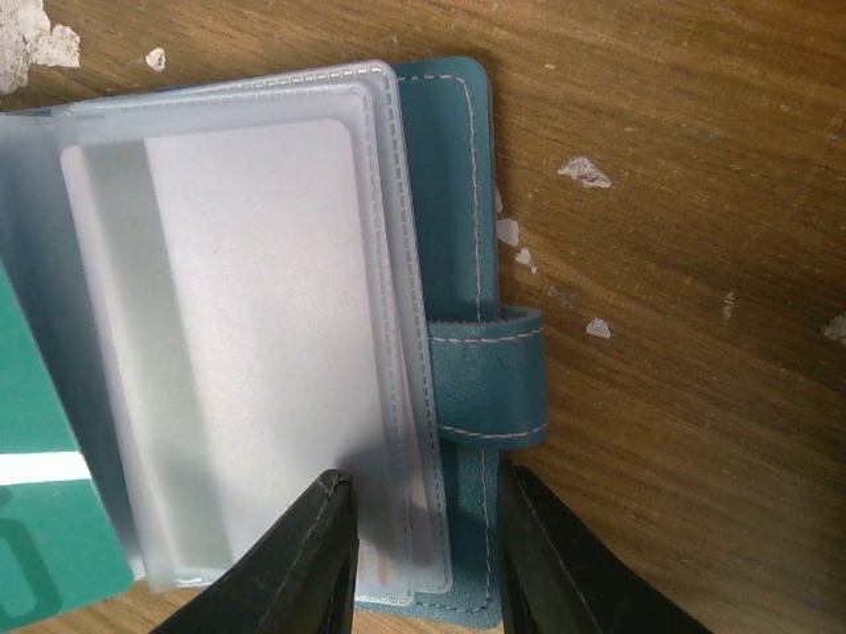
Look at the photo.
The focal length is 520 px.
[request] How far left or right should I steer the arm to line up with the teal credit card at (62, 560) in inches? Count right as positive.
[reply] -2.7
[request] i need the depth for the teal credit card at (62, 560)
[inches]
[reply] 3.8
[request] which way in the cam pic up or down so the jaws face the teal credit card at (62, 560)
[reply] down
